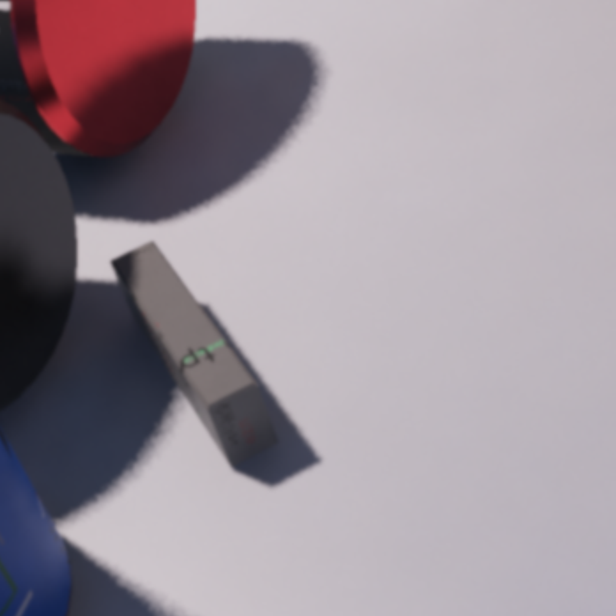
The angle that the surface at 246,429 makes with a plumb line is 0°.
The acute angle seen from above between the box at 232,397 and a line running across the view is 64°.
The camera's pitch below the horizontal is 40°.
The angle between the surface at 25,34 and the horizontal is 77°.
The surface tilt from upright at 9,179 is 0°.
